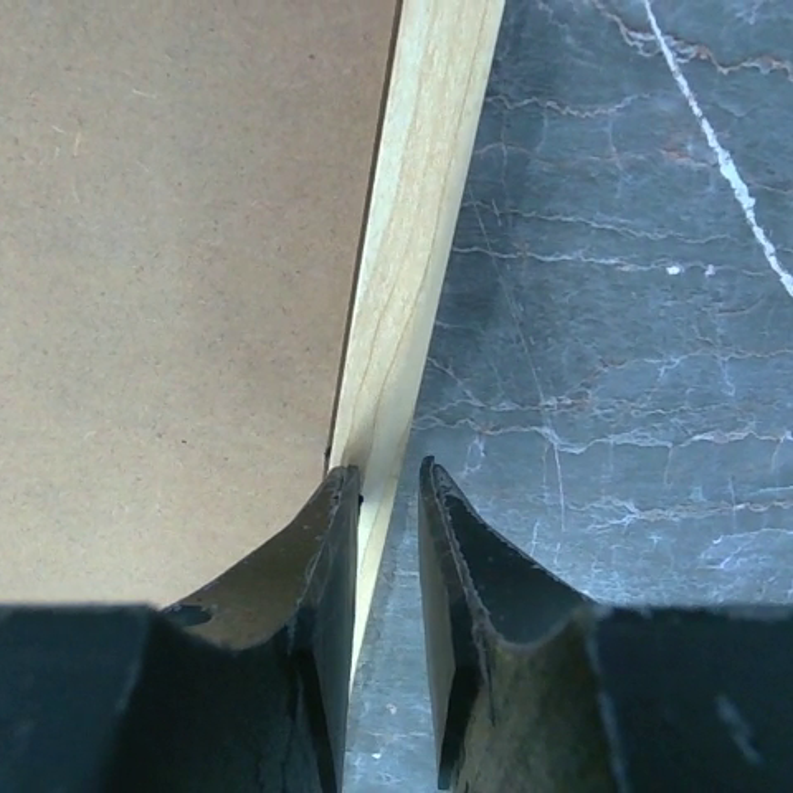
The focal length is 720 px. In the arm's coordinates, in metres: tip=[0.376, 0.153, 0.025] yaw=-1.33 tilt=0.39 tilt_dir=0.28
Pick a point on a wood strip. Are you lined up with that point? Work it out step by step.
Wood strip: pixel (417, 108)
Where the gripper would land: (389, 468)
Error right in the picture ≈ 0.004 m
Error up in the picture ≈ 0.071 m
Picture right, in the arm's axes = (cos(yaw), sin(yaw)) = (cos(-1.33), sin(-1.33)) = (0.238, -0.971)
Picture up, in the arm's axes = (-sin(yaw), cos(yaw)) = (0.971, 0.238)
Move = error right × picture right + error up × picture up = 0.004 × (0.238, -0.971) + 0.071 × (0.971, 0.238) = (0.070, 0.013) m
Goal = tip + move = (0.376, 0.153) + (0.070, 0.013) = (0.446, 0.166) m
Distance to move = √(0.070² + 0.013²) = 0.071 m
Lined up (within 0.02 m)? 0.071 ≥ 0.02, so no
